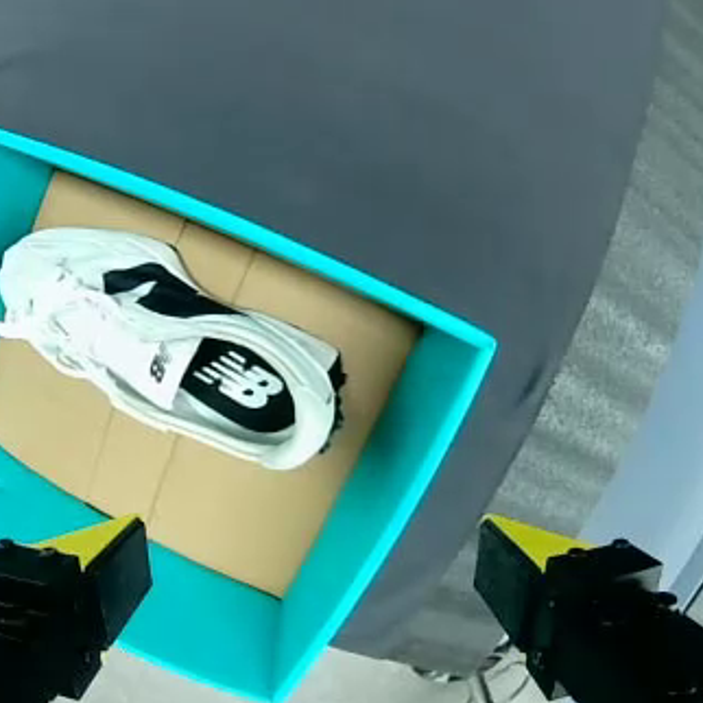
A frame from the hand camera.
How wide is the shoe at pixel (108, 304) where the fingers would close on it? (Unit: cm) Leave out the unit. 9.2
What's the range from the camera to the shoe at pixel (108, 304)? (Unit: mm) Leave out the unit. 267
